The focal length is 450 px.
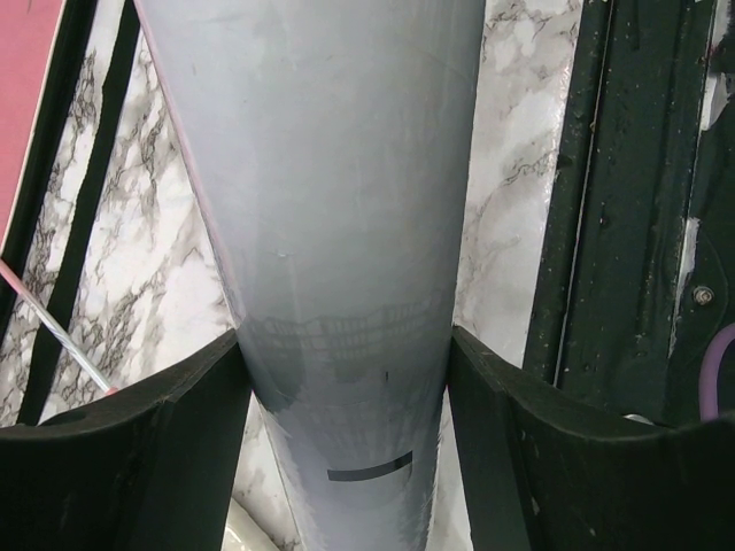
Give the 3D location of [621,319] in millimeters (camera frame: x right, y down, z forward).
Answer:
(165, 25, 292)

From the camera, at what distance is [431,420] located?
13.3 centimetres

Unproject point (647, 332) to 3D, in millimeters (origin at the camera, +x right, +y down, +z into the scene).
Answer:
(179, 33, 288)

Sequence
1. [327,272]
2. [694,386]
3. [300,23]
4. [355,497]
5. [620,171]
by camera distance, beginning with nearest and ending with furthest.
[300,23] → [327,272] → [355,497] → [694,386] → [620,171]

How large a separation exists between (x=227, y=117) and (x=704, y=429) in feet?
0.25

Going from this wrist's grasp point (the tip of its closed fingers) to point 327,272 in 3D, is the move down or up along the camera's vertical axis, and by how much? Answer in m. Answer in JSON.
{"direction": "up", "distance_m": 0.020}

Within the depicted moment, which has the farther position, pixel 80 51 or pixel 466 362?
pixel 80 51

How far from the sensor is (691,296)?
0.927ft

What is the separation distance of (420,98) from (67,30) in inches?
16.47

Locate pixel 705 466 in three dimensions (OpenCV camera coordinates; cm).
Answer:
(2.9, 1.6, 3.8)

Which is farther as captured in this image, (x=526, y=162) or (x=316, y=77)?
(x=526, y=162)

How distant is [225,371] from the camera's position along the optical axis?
4.59 inches

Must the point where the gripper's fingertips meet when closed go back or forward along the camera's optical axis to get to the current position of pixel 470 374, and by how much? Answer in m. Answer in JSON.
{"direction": "back", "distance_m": 0.038}

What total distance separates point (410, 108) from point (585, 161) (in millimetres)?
272

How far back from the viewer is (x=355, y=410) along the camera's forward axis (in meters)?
0.11

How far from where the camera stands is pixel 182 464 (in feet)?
0.29

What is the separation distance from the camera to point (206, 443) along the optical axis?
0.10m

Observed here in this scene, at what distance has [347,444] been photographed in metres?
0.12

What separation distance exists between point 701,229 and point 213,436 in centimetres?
31.5

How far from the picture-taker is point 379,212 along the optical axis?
8.5 centimetres

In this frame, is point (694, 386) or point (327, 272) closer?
point (327, 272)

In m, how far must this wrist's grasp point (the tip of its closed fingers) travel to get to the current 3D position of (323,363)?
0.05

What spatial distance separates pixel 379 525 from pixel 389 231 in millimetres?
110

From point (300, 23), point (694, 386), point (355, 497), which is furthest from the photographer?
point (694, 386)

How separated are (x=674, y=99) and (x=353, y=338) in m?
0.32

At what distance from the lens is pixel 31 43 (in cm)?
36.3

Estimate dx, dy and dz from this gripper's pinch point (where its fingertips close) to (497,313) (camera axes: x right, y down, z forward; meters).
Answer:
(0.092, 0.004, 0.155)
